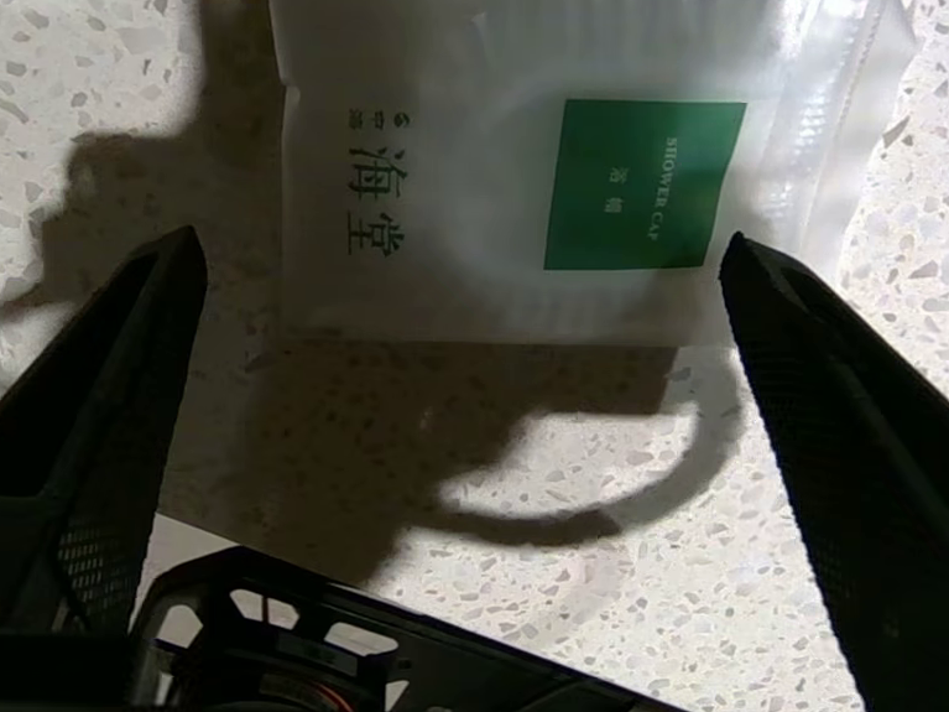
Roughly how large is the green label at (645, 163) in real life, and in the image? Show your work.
True span ≈ 2.9 cm
Edge pixels: (643, 268), (647, 102)
Span in the image = √((647 − 643)² + (268 − 102)²) = 166 px
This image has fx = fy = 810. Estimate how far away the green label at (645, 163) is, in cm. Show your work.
Distance from the camera = focal length × true span ÷ span in the image = 810 × 2.9 ÷ 166 = 14.2 cm
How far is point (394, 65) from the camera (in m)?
0.129
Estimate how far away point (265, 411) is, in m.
0.164
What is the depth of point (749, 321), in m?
0.123
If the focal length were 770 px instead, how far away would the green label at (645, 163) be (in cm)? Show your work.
Distance from the camera = focal length × true span ÷ span in the image = 770 × 2.9 ÷ 166 = 13.5 cm
